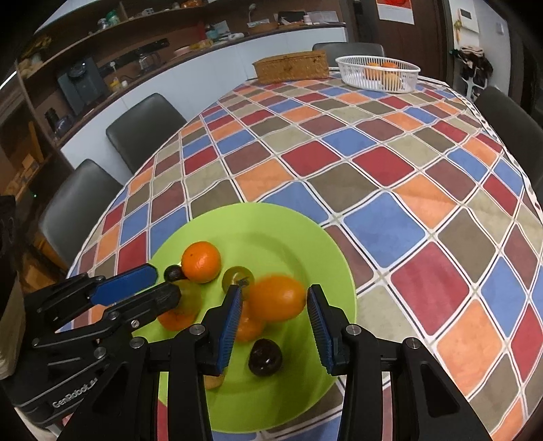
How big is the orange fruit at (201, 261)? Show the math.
Physical size ≈ 3.8 cm
Endpoints: (201, 241), (201, 283)
Size in the image = 283 − 241 = 42 px
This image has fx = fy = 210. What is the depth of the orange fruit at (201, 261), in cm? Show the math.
Distance = focal length × physical size ÷ size in the image = 210 × 3.8 ÷ 42 = 19.0 cm
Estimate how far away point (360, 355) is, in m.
0.062
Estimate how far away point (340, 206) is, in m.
0.217
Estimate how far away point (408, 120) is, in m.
0.298
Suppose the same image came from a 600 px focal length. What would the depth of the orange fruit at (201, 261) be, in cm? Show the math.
Distance = focal length × physical size ÷ size in the image = 600 × 3.8 ÷ 42 = 54.3 cm
